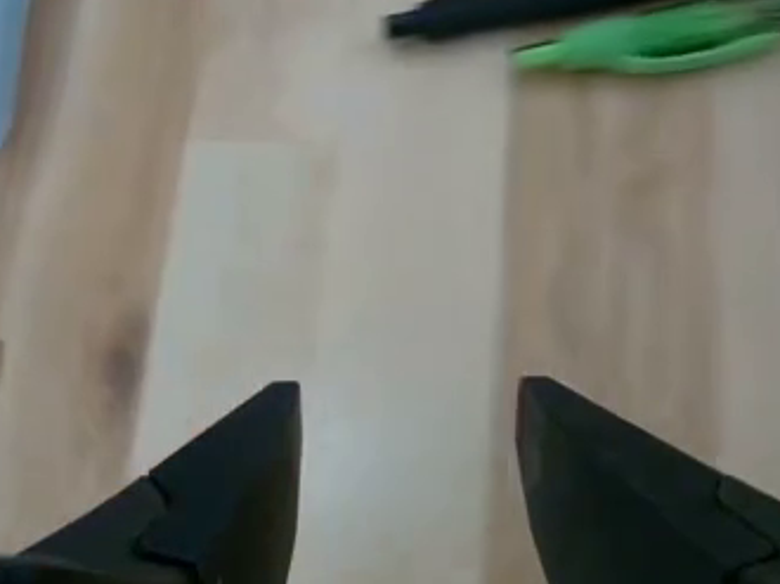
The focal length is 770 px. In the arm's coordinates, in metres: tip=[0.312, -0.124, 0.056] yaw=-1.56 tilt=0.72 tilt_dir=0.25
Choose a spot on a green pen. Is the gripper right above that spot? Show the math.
Green pen: at (767, 13)
Going straight down, the gripper lands at: (453, 469)
Gap right in the picture ~ 0.079 m
Gap up in the picture ~ 0.101 m
Picture right, in the arm's axes = (cos(yaw), sin(yaw)) = (cos(-1.56), sin(-1.56)) = (0.011, -1.000)
Picture up, in the arm's axes = (-sin(yaw), cos(yaw)) = (1.000, 0.011)
Move = gap right * picture right + gap up * picture up = 0.079 * (0.011, -1.000) + 0.101 * (1.000, 0.011) = (0.102, -0.078) m
Target = tip + move = (0.312, -0.124) + (0.102, -0.078) = (0.414, -0.202) m
Length of the move = sqrt(0.102**2 + (-0.078)**2) = 0.128 m
Lined up (within 0.02 m)? 0.128 >= 0.02, so no
